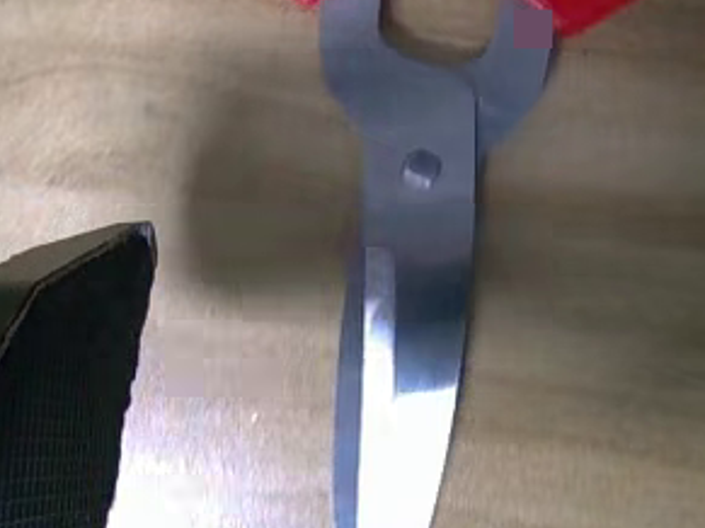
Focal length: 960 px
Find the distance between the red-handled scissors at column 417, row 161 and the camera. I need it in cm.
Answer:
It's 11 cm away.
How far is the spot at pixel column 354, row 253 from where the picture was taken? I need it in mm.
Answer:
114 mm, roughly.
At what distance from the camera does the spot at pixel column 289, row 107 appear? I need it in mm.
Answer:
I'd estimate 114 mm.
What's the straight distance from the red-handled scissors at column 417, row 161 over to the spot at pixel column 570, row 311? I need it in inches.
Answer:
Straight line: 1 in.
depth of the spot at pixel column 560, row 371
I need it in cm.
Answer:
12 cm from the camera.
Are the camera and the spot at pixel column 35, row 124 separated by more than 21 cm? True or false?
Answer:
false
